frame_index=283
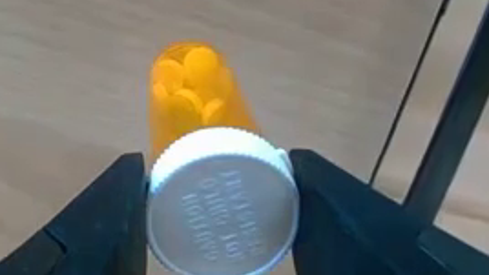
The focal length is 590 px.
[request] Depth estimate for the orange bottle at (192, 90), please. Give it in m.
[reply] 0.143
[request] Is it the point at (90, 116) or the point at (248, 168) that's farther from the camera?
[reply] point at (90, 116)
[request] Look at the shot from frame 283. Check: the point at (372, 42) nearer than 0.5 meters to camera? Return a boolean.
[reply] True
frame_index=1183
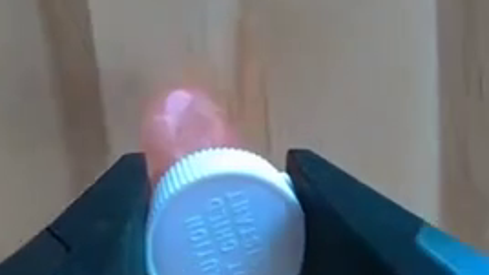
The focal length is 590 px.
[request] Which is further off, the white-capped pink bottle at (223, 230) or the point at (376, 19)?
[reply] point at (376, 19)
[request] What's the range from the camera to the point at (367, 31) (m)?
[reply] 0.156
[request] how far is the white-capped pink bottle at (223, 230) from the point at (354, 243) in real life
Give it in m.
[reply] 0.022
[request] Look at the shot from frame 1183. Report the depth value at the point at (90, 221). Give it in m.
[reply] 0.075
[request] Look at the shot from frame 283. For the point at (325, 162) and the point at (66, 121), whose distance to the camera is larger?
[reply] point at (66, 121)
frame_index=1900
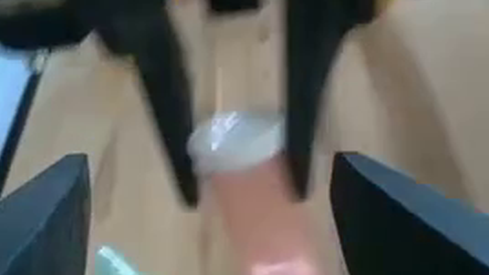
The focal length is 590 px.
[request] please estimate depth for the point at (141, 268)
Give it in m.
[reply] 0.453
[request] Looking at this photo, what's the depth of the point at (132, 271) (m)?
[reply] 0.444
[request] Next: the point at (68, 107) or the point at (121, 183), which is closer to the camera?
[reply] point at (121, 183)
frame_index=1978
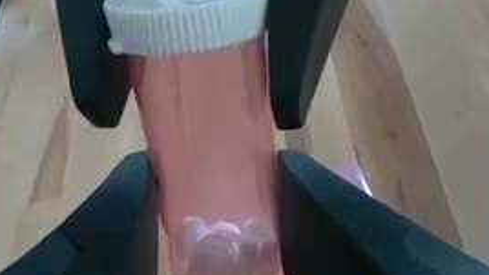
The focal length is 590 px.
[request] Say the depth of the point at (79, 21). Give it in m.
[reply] 0.095
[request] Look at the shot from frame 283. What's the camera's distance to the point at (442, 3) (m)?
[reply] 0.201
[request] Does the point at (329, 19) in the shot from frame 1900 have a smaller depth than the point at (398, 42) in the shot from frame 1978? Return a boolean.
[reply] True
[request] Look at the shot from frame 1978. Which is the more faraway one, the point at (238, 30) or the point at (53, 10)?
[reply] point at (53, 10)
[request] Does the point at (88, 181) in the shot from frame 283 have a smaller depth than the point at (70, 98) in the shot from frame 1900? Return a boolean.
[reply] True
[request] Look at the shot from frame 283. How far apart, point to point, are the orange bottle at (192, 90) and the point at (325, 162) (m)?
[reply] 0.049
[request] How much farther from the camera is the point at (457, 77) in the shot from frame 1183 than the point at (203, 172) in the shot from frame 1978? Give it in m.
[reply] 0.065
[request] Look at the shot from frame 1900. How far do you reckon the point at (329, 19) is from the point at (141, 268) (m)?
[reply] 0.329
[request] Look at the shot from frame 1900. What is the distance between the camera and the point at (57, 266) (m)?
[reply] 0.080
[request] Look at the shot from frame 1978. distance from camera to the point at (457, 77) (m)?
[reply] 0.411
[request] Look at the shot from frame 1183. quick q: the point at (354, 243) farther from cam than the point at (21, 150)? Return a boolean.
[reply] False
